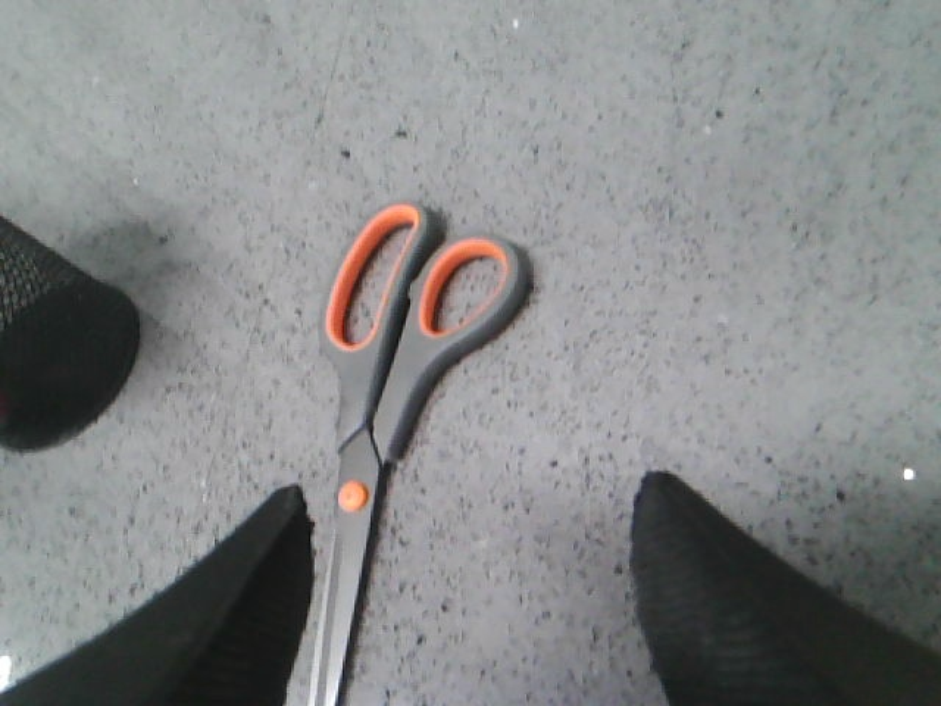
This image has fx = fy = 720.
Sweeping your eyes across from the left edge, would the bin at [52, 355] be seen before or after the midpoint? before
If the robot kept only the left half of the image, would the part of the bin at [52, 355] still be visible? yes
